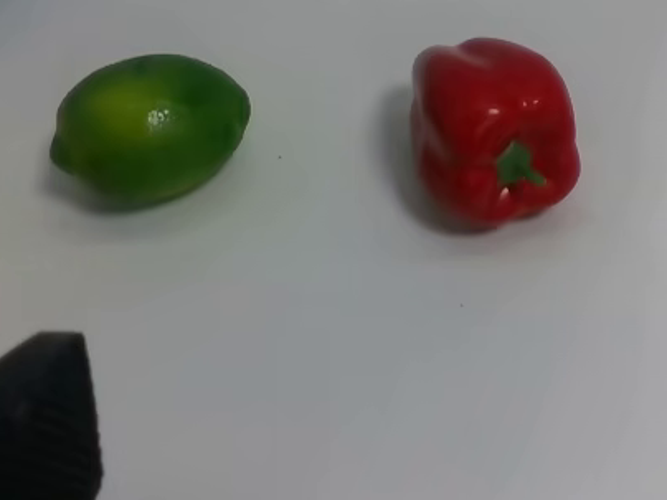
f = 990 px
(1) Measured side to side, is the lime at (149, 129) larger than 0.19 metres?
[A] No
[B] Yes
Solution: A
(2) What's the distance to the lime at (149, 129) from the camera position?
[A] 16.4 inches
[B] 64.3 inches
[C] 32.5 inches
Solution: A
